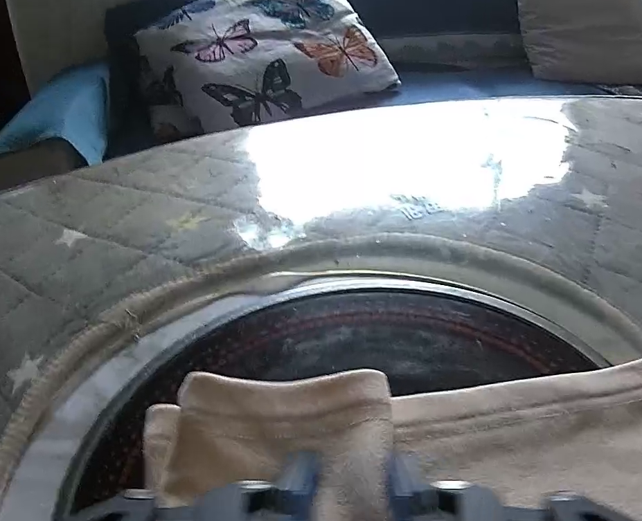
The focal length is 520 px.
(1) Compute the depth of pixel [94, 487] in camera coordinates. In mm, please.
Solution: around 170 mm
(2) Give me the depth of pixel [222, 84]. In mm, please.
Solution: around 1242 mm
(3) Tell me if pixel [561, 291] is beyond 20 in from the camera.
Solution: no
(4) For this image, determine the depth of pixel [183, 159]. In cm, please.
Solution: around 38.8 cm
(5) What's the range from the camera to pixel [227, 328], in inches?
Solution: around 9.2 in
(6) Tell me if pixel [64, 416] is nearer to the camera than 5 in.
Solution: no
